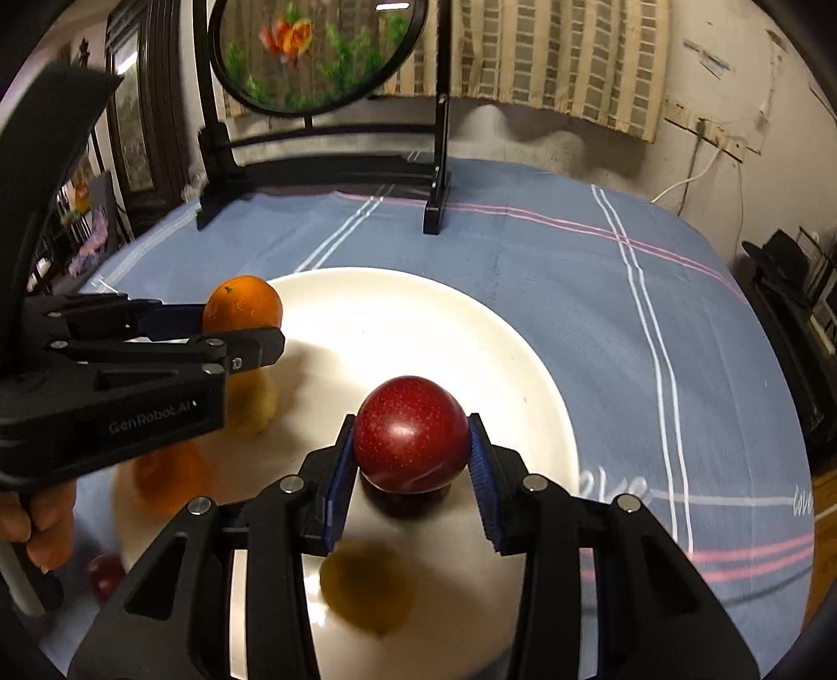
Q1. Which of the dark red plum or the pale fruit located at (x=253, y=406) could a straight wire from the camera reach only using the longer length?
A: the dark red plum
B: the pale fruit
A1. B

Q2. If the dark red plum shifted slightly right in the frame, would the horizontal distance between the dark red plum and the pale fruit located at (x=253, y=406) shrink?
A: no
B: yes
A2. A

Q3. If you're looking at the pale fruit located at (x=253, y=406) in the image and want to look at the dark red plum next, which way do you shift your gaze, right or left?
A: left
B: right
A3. B

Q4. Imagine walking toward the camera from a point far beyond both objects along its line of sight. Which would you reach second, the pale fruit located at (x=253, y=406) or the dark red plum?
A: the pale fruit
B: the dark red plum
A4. B

